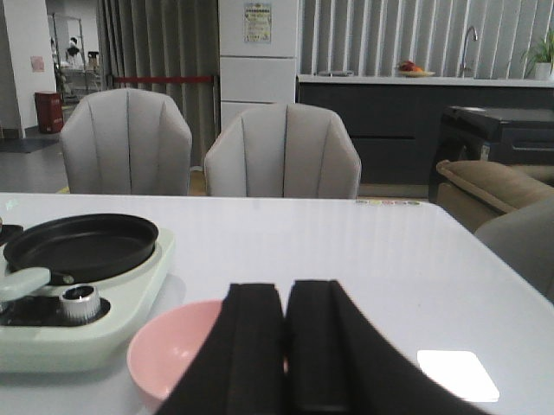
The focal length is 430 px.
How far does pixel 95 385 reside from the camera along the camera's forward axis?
384 millimetres

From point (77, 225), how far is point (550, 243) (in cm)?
69.3

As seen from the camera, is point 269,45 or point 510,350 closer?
point 510,350

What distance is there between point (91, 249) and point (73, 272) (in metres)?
0.097

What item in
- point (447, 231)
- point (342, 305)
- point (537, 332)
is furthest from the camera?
point (447, 231)

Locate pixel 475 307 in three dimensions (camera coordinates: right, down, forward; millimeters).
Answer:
(248, 136, 531)

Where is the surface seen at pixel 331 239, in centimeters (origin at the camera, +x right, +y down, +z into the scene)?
(9.6, 7.1, 71.3)

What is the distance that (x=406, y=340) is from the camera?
46.4 cm

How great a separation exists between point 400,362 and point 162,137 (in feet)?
5.721

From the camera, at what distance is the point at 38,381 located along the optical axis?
0.386 m

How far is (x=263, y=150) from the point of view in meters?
1.358

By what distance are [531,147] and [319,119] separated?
895mm

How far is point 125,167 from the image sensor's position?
1.769m

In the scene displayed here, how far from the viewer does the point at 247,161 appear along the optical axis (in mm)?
1349

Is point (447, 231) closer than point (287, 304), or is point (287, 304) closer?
point (287, 304)

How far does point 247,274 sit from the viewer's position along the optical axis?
0.588 metres

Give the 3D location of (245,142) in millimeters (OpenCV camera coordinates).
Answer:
(-92, -175, 1347)

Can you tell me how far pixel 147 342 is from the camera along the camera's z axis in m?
0.361

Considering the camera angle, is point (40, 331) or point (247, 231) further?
point (247, 231)

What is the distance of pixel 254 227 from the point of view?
758 millimetres

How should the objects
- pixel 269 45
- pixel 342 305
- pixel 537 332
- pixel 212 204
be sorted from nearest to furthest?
pixel 342 305 → pixel 537 332 → pixel 212 204 → pixel 269 45

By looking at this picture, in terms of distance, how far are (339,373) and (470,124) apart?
204.3 centimetres

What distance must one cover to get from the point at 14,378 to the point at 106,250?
6.58 inches
